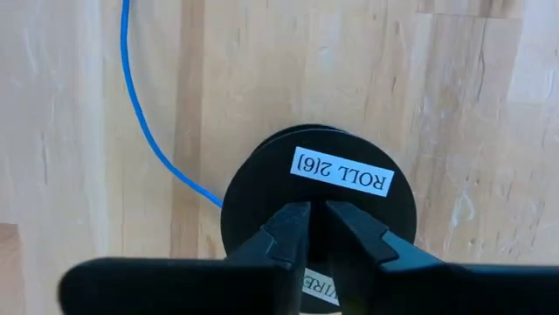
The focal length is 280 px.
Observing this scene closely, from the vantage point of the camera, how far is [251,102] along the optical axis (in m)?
0.12

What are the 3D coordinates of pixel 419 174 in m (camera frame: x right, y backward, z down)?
(0.062, -0.127, 0.006)

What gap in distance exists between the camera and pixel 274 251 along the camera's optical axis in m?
0.06

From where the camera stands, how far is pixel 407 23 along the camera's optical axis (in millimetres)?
119

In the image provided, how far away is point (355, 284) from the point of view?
0.07m

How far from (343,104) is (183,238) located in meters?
0.10

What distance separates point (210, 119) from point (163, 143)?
0.02 m

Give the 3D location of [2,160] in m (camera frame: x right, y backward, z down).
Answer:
(-0.129, -0.129, 0.000)

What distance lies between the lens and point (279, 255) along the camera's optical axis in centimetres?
6.2

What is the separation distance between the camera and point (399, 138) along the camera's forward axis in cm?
12.5

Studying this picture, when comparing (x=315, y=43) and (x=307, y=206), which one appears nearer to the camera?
(x=307, y=206)

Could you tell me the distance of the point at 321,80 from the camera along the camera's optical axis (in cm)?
12.2

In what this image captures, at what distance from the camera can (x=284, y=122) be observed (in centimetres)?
12.5

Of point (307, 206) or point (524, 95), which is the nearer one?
point (307, 206)

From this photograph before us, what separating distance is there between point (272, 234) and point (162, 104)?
85 millimetres

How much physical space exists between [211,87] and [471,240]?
13.8 centimetres

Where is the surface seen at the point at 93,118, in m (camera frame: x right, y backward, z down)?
(-0.084, -0.126, -0.019)

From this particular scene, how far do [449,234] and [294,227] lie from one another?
0.310ft

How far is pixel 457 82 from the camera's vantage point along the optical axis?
0.399 feet

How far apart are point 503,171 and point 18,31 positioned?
0.22 m

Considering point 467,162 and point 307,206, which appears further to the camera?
point 467,162
